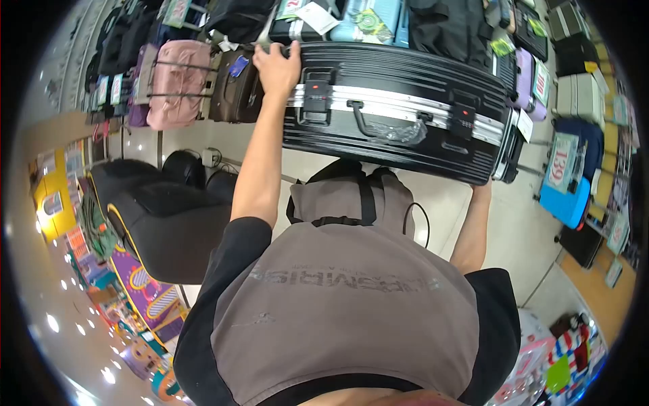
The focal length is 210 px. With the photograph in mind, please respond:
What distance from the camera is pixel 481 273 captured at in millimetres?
285

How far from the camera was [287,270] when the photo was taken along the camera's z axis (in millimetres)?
236

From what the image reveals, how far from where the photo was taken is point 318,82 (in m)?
0.378

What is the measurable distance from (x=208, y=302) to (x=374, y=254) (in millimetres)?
221

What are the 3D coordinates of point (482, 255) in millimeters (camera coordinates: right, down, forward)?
(377, 130, 390)

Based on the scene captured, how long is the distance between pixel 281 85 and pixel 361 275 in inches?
14.48

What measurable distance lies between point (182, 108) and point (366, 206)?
1009 mm

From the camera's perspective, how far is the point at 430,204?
4.531 ft

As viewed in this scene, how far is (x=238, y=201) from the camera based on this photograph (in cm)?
31.1

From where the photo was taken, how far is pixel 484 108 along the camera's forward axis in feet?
1.012

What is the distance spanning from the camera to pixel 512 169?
27.19 inches

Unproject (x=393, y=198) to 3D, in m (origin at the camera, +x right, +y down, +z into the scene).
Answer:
(0.166, -0.010, 0.503)

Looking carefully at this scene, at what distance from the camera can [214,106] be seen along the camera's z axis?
926 millimetres

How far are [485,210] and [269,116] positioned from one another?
571mm

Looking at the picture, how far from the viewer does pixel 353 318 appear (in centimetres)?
18.0

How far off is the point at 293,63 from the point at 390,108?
219mm

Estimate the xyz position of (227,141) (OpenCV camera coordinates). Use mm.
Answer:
(-1012, -609, 1881)
